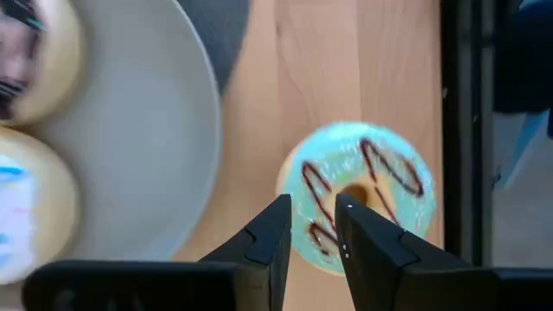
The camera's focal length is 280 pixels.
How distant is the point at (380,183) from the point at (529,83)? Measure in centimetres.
Approx. 11.9 centimetres.
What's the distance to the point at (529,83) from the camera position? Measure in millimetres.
Approx. 159 millimetres.
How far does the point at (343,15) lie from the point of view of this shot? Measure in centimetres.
Approx. 15.6 centimetres.
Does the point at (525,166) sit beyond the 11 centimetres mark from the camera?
Yep.
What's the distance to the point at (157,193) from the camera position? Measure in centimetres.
Approx. 14.8 centimetres.
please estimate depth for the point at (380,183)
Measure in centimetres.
Approx. 12.2 centimetres.
